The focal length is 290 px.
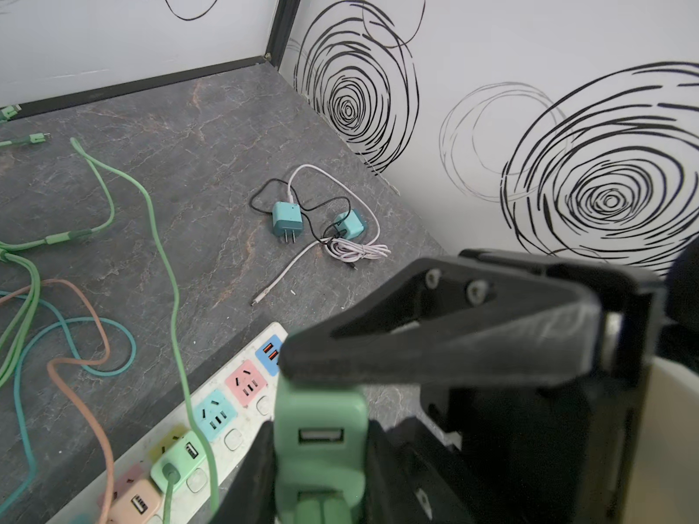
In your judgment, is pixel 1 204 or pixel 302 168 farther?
pixel 302 168

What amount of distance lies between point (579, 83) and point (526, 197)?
17.3 cm

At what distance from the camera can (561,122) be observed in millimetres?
503

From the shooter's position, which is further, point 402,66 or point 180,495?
point 402,66

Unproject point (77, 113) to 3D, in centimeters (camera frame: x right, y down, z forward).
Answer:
(-37.2, -19.0, 36.6)

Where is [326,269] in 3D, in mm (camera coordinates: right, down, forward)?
(-40, 12, 469)

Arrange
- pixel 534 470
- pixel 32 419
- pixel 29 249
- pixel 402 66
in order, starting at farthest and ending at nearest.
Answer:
pixel 402 66, pixel 29 249, pixel 32 419, pixel 534 470

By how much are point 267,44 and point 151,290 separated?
0.582 m

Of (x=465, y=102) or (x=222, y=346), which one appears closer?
(x=222, y=346)

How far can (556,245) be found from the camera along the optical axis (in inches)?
23.40

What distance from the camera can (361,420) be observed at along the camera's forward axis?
3.07 inches

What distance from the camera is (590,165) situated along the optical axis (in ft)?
1.675

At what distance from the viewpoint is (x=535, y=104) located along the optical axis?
506mm

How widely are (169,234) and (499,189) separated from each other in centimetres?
57.7

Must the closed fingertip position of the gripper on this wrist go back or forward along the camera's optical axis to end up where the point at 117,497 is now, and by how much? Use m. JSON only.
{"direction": "forward", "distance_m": 0.120}

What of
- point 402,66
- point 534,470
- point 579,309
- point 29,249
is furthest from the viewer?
point 402,66

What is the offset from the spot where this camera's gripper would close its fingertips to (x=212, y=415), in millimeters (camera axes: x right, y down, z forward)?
(-128, 92, 186)

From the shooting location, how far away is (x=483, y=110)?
54.6 cm

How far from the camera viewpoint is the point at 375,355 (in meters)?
0.076

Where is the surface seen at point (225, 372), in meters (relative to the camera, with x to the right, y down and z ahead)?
(-0.135, 0.112, 0.302)

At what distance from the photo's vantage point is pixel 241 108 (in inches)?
20.84

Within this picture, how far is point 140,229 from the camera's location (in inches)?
13.61

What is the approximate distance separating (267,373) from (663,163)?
2.013ft

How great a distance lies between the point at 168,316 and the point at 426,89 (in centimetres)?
56.6

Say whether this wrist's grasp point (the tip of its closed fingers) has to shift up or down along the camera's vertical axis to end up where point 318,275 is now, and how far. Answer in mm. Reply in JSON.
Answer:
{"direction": "up", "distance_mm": 32}

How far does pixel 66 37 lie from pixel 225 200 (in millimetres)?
274

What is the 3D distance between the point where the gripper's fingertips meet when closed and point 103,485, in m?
0.267
